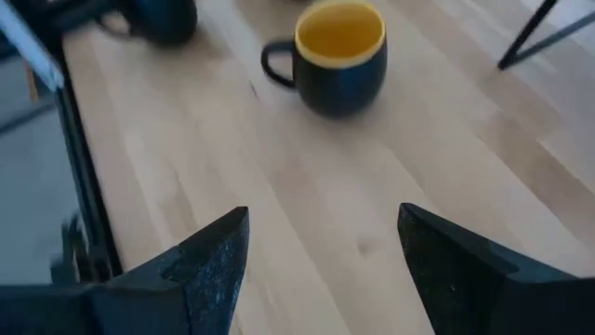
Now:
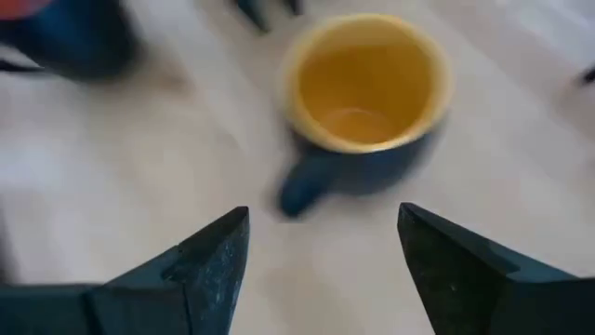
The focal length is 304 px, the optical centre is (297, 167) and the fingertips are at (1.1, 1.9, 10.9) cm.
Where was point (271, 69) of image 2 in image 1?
[283, 36]
